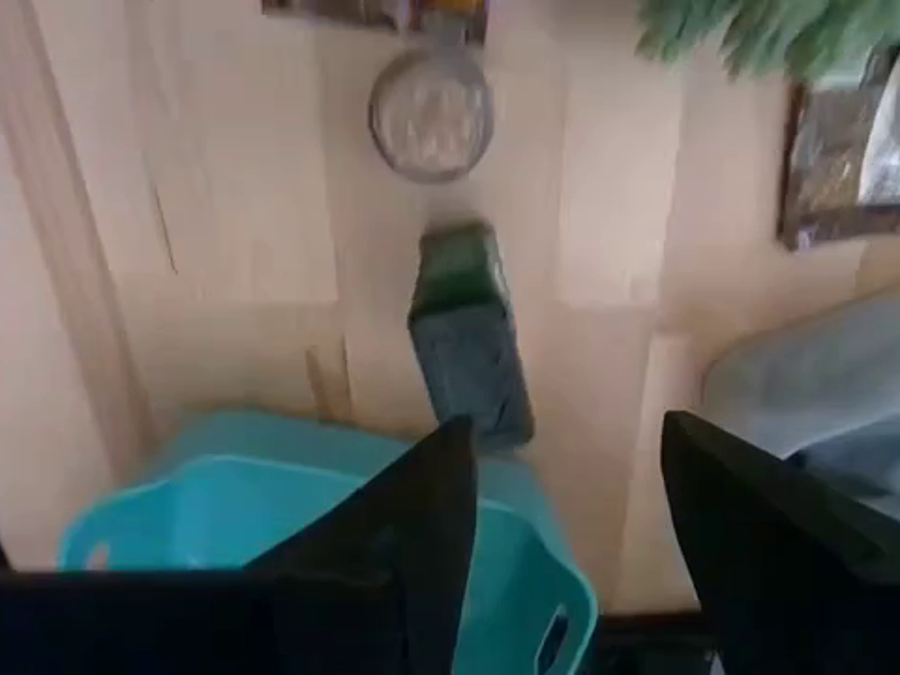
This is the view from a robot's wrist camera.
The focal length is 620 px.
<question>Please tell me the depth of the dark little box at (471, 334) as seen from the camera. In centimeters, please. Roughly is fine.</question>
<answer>The dark little box at (471, 334) sits about 19 cm away.</answer>
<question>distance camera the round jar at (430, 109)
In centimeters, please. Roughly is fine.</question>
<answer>18 cm or so.</answer>
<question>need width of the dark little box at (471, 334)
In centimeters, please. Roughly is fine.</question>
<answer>3 cm wide.</answer>
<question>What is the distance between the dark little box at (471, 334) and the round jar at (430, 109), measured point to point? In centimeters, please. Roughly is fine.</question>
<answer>Roughly 7 cm.</answer>
